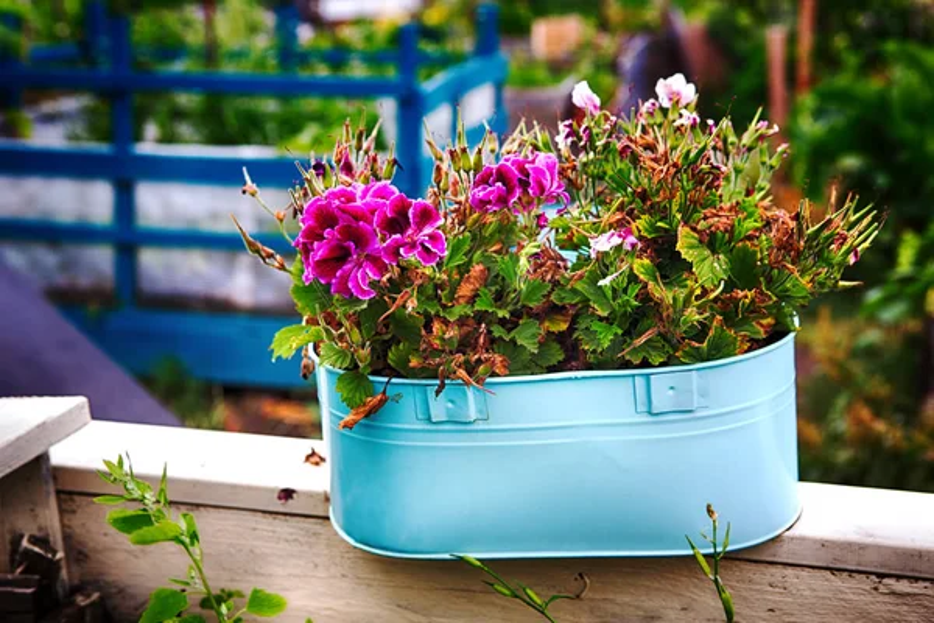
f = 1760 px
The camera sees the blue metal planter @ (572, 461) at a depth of 1.45 m.
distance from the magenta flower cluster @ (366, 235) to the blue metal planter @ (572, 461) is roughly 0.25 m
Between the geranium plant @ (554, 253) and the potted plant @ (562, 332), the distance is 0.07 m.
